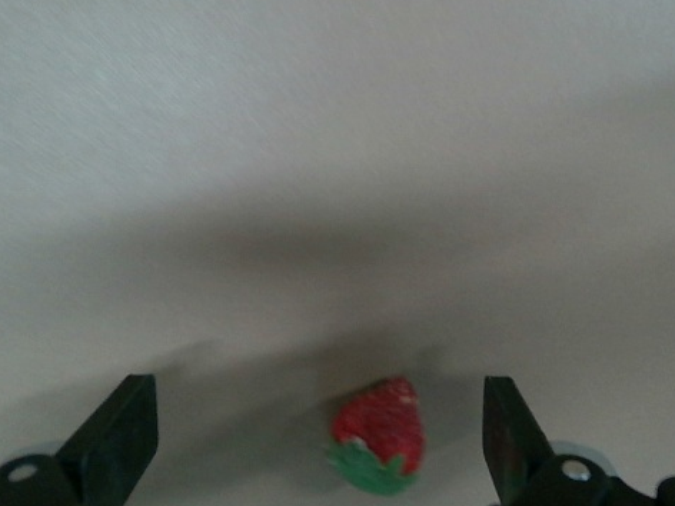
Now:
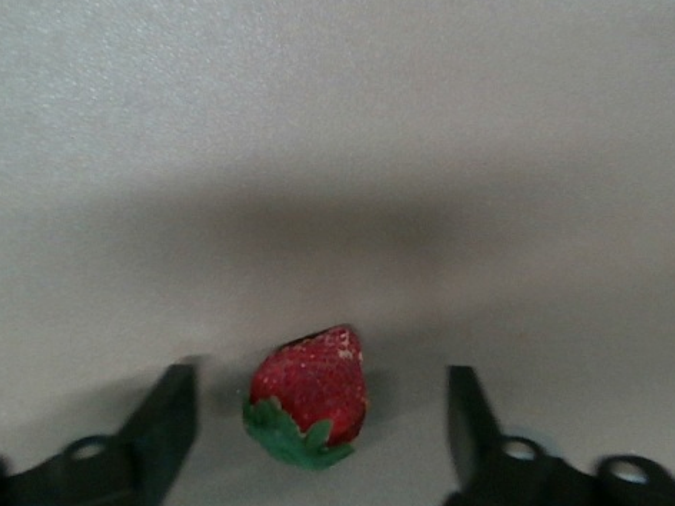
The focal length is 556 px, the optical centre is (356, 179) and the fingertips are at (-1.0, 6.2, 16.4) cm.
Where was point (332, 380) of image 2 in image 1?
[399, 422]
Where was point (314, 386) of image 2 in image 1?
[387, 427]
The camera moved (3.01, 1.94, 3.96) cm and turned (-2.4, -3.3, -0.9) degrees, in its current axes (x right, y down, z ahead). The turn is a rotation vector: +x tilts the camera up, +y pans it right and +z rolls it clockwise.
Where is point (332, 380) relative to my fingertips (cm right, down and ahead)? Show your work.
In image 1: (399, 422)
Lens distortion: small
Without the rotation = (399, 422) rotated by (2.4, 3.3, 0.9) degrees = (427, 397)
Parallax in x = 427 - 332 = 95 px
Pixels from centre = 427 - 356 = 71 px
Depth = (focal length × move right - pixels from centre × move ahead) / parallax = (556 × 3.01 - 71 × 3.96) / 95 = (1673.56 - 281.16) / 95 = 1392.4 / 95 = 14.7 cm
Right of the camera = (x - centre x) × depth / focal length = (332 - 356) × 14.7 / 556 = -0.6 cm
Down from the camera = (y - centre y) × depth / focal length = (380 - 179) × 14.7 / 556 = 5.3 cm
Offset = (right, down, depth) - fingertips = (-0.6, 5.3, 14.7) - (-1.0, 6.2, 16.4) = (0.4, -0.9, -1.7) cm
Between the fingers? maybe
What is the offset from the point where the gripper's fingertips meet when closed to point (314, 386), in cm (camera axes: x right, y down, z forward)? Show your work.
In image 1: (387, 427)
Lens distortion: small
Without the rotation = (387, 427) rotated by (2.4, 3.3, 0.9) degrees = (415, 401)
Parallax in x = 415 - 314 = 101 px
Pixels from centre = 415 - 356 = 59 px
Depth = (focal length × move right - pixels from centre × move ahead) / parallax = (556 × 3.01 - 59 × 3.96) / 101 = (1673.56 - 233.64) / 101 = 1439.92 / 101 = 14.3 cm
Right of the camera = (x - centre x) × depth / focal length = (314 - 356) × 14.3 / 556 = -1.1 cm
Down from the camera = (y - centre y) × depth / focal length = (386 - 179) × 14.3 / 556 = 5.3 cm
Offset = (right, down, depth) - fingertips = (-1.1, 5.3, 14.3) - (-1.0, 6.2, 16.4) = (-0.1, -0.9, -2.1) cm
Between the fingers? maybe
